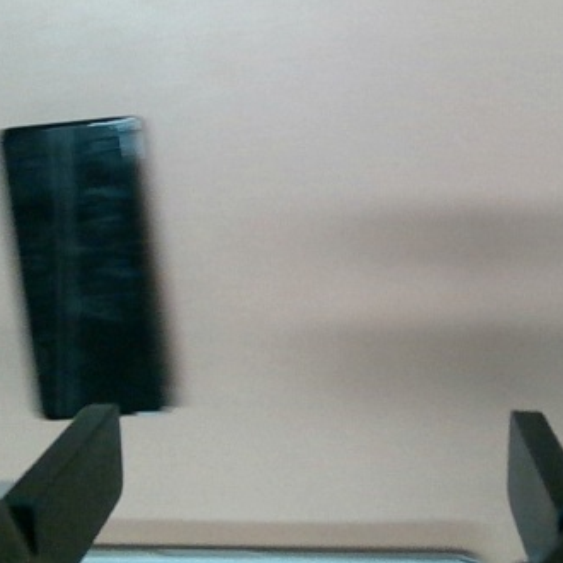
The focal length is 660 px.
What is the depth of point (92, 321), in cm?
35.5
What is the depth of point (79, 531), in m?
0.128
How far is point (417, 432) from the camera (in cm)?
36.3
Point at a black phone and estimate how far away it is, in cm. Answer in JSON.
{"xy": [74, 174], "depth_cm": 34.5}
